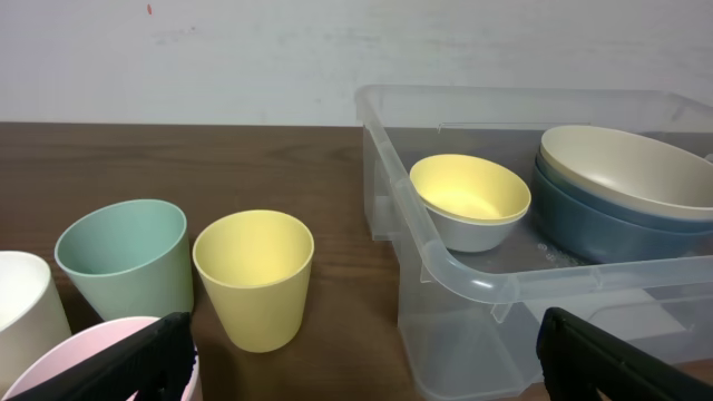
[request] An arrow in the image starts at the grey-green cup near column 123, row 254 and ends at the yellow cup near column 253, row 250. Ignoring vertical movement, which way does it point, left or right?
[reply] Right.
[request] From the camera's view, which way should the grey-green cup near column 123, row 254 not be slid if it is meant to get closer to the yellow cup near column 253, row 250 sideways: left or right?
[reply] Left.
